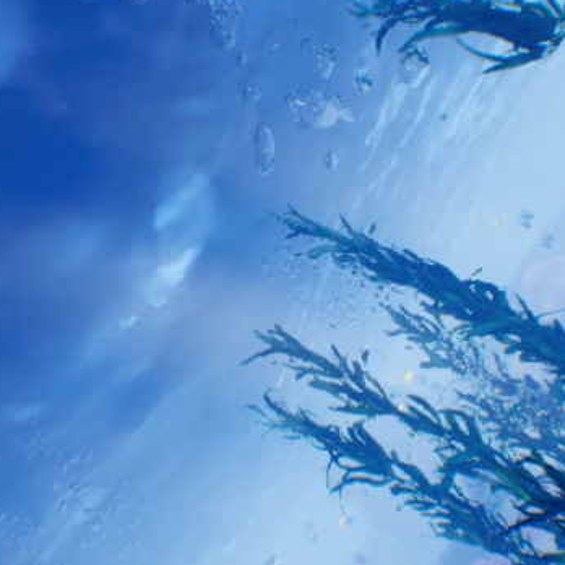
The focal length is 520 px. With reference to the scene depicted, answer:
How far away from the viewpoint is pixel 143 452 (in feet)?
55.7

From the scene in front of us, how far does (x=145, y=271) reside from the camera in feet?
39.7

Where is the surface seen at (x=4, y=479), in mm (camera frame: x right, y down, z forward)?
(-6200, 4378, 11825)

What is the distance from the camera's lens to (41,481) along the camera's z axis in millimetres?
13068

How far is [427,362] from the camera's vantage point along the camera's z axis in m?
10.0

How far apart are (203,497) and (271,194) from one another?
53.6 ft

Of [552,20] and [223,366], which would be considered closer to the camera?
[552,20]

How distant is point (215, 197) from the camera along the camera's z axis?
1285 centimetres

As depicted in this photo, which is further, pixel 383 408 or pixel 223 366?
pixel 223 366

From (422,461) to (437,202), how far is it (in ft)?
58.1

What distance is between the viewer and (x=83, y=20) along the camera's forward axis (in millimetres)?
7652

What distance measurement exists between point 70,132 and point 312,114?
792 cm

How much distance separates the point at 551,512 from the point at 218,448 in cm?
2012

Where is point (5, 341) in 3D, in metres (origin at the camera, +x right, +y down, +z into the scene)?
(-5.12, 1.08, 9.72)

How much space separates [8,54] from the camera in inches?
277

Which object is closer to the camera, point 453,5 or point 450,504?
point 453,5

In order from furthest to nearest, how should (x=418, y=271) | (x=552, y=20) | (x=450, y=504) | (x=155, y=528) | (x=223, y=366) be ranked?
(x=155, y=528) → (x=223, y=366) → (x=418, y=271) → (x=450, y=504) → (x=552, y=20)

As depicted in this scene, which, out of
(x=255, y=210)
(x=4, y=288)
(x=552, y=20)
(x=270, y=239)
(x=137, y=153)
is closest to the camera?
(x=552, y=20)

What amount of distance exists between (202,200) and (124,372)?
4.95 m

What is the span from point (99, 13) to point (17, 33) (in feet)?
4.47

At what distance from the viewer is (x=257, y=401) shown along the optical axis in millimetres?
24132

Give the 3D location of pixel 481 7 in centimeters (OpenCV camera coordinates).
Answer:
(212, -293, 540)

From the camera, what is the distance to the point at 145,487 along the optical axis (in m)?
18.6
